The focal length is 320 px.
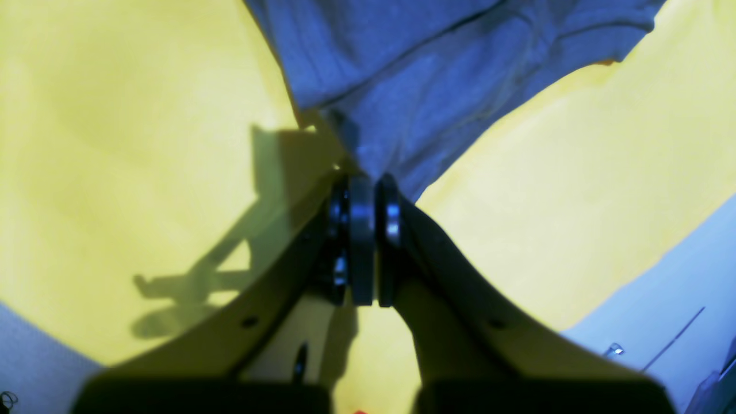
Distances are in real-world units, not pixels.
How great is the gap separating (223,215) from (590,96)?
20.6 centimetres

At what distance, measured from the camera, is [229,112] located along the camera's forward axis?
130 mm

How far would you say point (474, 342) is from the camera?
0.06 meters

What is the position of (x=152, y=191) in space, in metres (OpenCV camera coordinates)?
(-0.094, -0.007, 0.136)

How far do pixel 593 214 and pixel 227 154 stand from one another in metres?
0.24

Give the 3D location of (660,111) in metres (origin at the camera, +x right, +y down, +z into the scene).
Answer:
(0.185, -0.061, 0.196)

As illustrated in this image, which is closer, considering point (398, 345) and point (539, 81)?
point (539, 81)

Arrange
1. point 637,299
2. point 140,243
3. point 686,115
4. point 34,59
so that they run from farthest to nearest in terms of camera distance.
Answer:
1. point 637,299
2. point 686,115
3. point 140,243
4. point 34,59

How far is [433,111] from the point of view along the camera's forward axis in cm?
13.0

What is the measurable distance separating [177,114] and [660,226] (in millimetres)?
340

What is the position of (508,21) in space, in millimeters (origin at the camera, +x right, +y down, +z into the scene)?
(57, -76, 127)

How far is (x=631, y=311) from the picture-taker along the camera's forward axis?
0.30 meters

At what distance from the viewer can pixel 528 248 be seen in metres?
0.22

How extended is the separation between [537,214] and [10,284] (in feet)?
0.92

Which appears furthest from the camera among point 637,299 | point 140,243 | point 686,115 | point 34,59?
point 637,299

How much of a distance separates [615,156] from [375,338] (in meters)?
0.20

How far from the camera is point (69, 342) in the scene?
0.512ft

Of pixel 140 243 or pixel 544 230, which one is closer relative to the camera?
pixel 140 243

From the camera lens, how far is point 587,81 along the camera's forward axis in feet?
0.56

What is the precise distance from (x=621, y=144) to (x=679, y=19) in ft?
0.23

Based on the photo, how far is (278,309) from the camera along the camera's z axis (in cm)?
6.1

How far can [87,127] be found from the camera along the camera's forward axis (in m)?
0.12

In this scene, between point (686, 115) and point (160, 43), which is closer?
point (160, 43)
